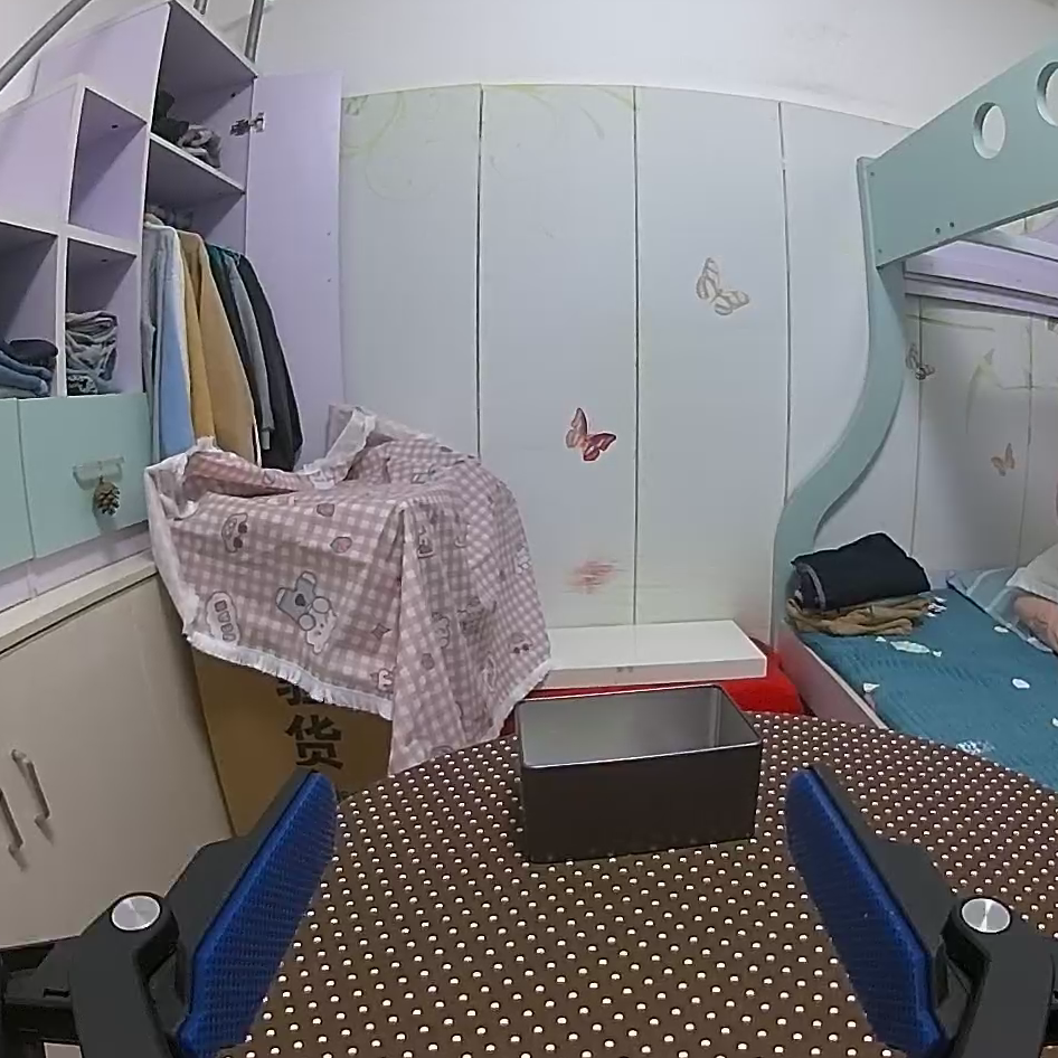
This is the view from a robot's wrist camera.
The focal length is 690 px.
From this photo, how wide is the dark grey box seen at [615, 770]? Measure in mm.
142 mm
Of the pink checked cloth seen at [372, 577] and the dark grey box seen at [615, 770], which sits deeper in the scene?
the pink checked cloth
